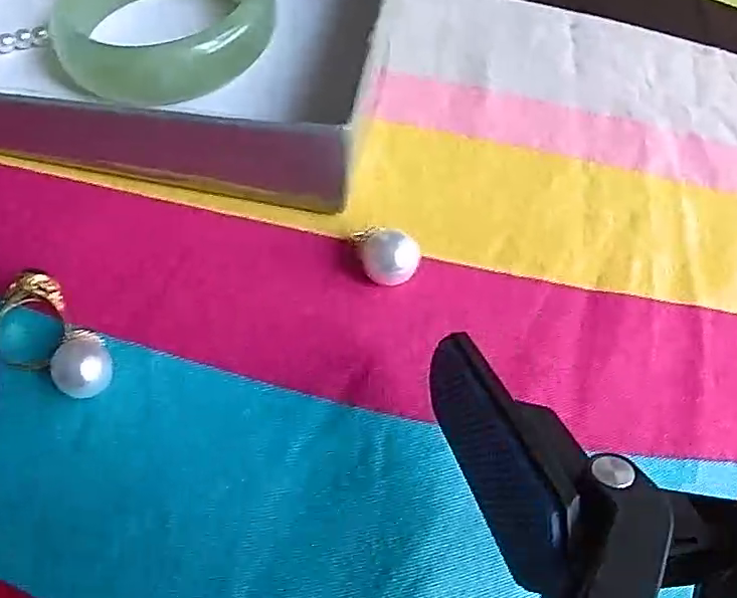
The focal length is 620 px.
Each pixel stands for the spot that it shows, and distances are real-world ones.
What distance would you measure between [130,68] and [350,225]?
8.0cm

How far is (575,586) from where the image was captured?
0.071 metres

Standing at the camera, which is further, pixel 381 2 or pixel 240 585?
pixel 381 2

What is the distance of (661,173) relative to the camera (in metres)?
0.183

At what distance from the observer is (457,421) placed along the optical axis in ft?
0.363

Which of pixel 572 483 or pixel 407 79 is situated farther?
pixel 407 79

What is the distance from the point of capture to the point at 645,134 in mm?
191

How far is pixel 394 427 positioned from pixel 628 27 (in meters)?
0.190

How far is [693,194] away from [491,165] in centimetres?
7.1

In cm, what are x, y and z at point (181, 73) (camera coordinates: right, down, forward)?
(-5.4, -6.6, 16.6)

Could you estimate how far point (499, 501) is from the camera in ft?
0.309

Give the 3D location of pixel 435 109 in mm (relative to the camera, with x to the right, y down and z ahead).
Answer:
(23, -58, 189)

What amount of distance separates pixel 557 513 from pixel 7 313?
5.31 inches

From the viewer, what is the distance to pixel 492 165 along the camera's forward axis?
17.9 centimetres

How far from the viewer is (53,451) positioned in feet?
0.411

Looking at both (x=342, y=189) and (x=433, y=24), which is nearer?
(x=342, y=189)

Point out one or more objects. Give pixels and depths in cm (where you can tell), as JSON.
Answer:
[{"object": "pearl earring", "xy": [80, 369], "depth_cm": 12.5}, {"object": "gold ring", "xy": [29, 315]}, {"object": "striped bedspread", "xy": [560, 243], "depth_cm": 16.6}, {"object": "grey box", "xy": [339, 162], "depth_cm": 14.4}]

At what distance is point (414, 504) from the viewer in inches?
5.11
